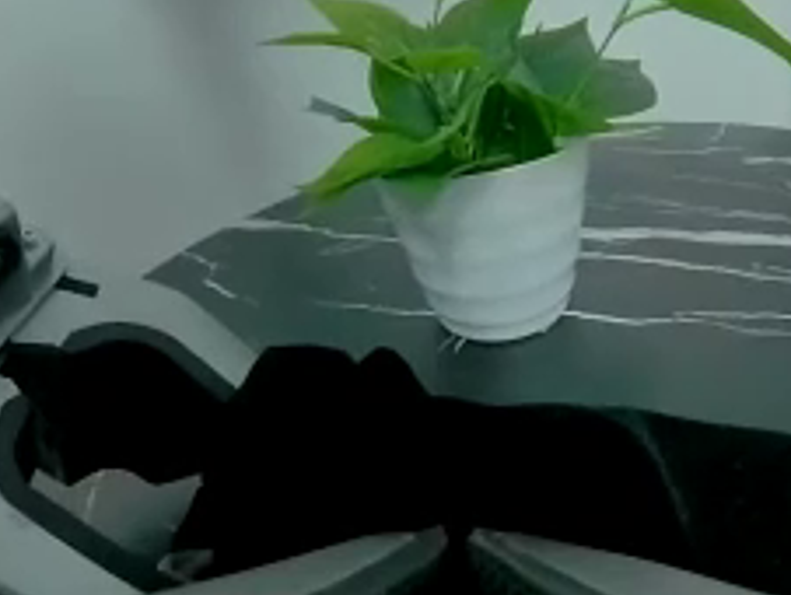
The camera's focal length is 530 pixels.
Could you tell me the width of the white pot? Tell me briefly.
7.9 cm or so.
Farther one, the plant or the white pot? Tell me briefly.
Farther: the white pot
